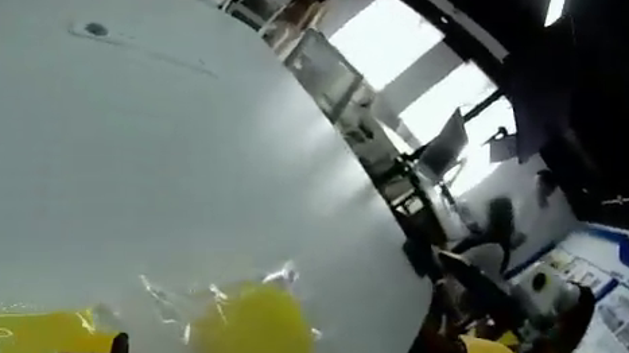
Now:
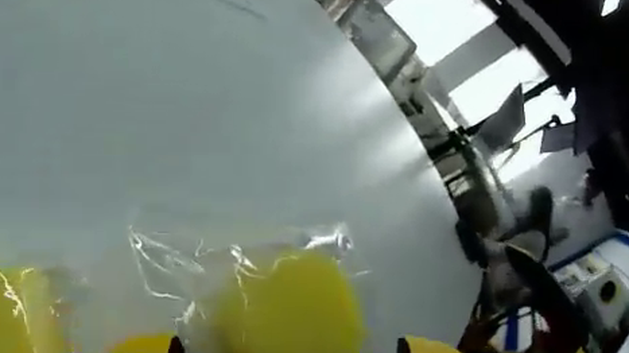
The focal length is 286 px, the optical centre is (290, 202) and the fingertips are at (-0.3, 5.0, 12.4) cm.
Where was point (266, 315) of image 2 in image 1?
[238, 332]
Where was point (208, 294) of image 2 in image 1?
[198, 319]
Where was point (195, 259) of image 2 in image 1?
[188, 295]
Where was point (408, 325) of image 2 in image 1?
[362, 335]
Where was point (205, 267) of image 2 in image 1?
[195, 300]
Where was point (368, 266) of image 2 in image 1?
[310, 292]
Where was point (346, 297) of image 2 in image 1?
[294, 316]
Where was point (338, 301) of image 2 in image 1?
[288, 320]
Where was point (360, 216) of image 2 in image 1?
[315, 243]
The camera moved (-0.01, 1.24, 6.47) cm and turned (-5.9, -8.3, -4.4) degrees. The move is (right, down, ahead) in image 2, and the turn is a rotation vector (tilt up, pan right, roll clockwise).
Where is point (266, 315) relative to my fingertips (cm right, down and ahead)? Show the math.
Match in image 1: (238, 332)
Lens distortion: too large to triangulate
Depth ≈ 11.6 cm
Right of the camera ≈ -1.1 cm
Down from the camera ≈ 4.9 cm
Offset = (right, down, depth) - fingertips = (-1.1, 4.9, 11.6) - (-0.3, 5.0, 12.4) = (-0.8, -0.1, -0.8) cm
If I closed now, would that point be between the fingertips? yes
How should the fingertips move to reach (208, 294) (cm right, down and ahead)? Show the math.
Match in image 1: (198, 319)
Lens distortion: too large to triangulate
Depth ≈ 13.7 cm
Right of the camera ≈ -4.2 cm
Down from the camera ≈ 4.7 cm
Offset = (right, down, depth) - fingertips = (-4.2, 4.7, 13.7) - (-0.3, 5.0, 12.4) = (-3.9, -0.3, 1.3) cm
If I closed now, would that point be between the fingertips? maybe
